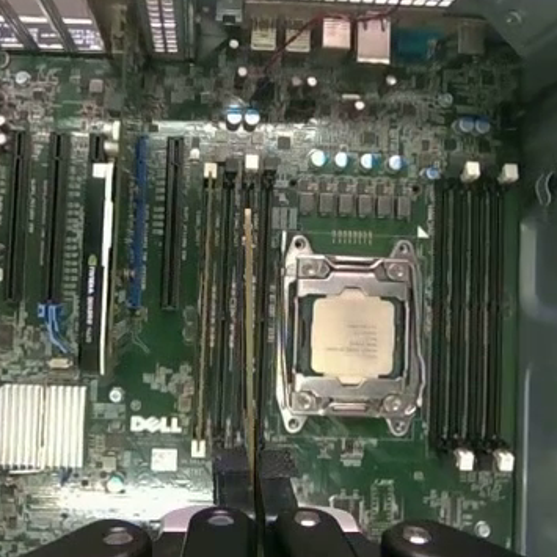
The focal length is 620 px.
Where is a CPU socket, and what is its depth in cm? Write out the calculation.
Position in the image: (349, 309)
Edges: (349, 415), (351, 255)
Span in the image = √((351 − 349)² + (415 − 255)²) = 160 px
Physical span ≈ 8.3 cm
Depth = focal length × physical span / span in the image = 620 × 8.3 / 160 = 32.2 cm
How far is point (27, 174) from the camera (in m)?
0.33
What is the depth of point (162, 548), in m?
0.11
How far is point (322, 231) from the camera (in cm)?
33.1
